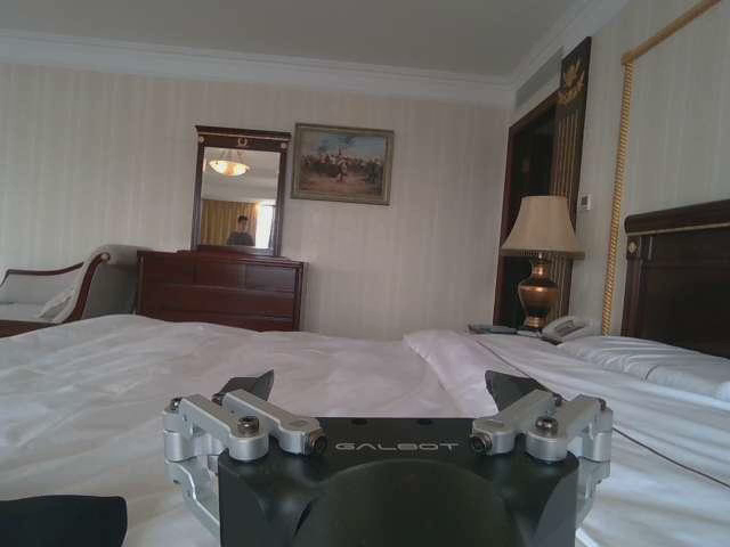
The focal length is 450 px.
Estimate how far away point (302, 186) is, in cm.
359.3
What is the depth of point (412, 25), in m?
2.932
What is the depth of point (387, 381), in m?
0.992
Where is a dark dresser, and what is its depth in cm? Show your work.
Location: (234, 290)
Edge pixels: (139, 280), (300, 297)
Apparent span = √((300 − 139)² + (297 − 280)²) = 162 px
Physical span ≈ 112.6 cm
Depth = focal length × physical span ÷ apparent span = 450 × 112.6 ÷ 162 = 312.8 cm
